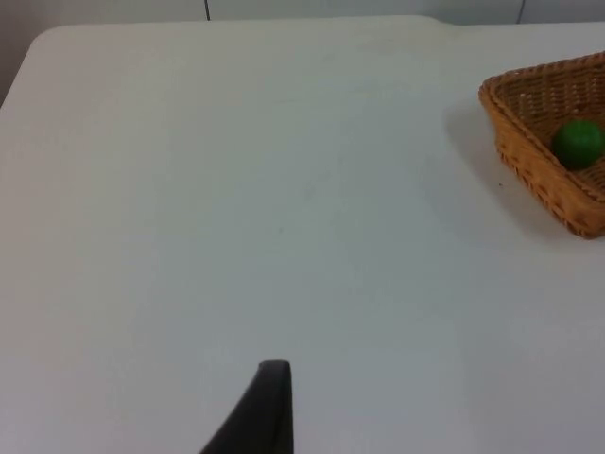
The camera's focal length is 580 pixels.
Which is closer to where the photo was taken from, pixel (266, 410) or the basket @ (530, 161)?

pixel (266, 410)

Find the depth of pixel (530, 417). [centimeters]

40.2 cm

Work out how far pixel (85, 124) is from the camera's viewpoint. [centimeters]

60.8 cm

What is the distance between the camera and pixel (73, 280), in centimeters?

47.7 cm

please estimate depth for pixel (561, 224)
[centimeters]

51.4 cm

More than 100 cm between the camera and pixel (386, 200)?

nope

